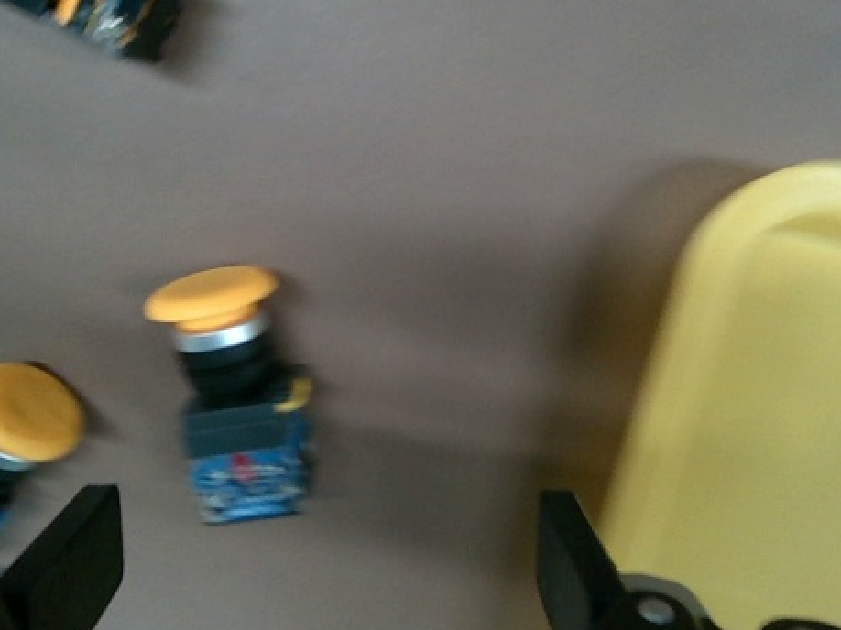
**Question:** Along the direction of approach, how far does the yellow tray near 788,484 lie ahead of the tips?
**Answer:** Roughly 0.076m

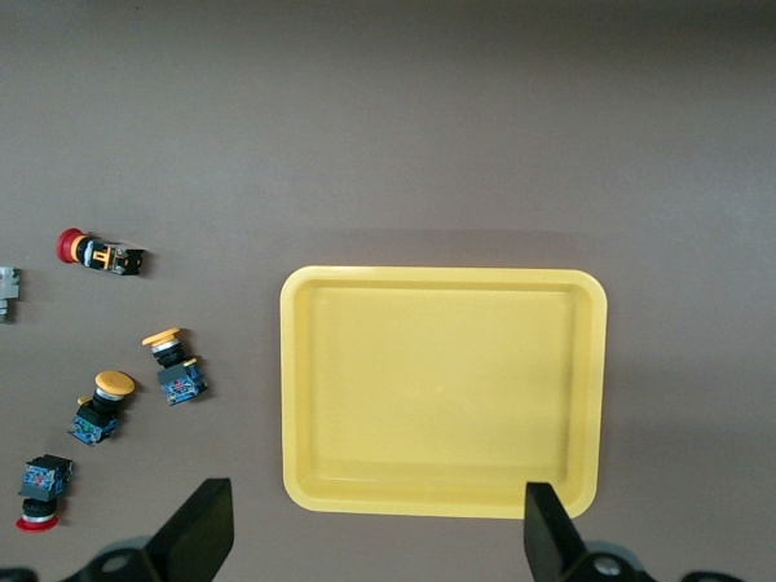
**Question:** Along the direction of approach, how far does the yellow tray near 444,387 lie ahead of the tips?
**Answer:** Roughly 0.376m

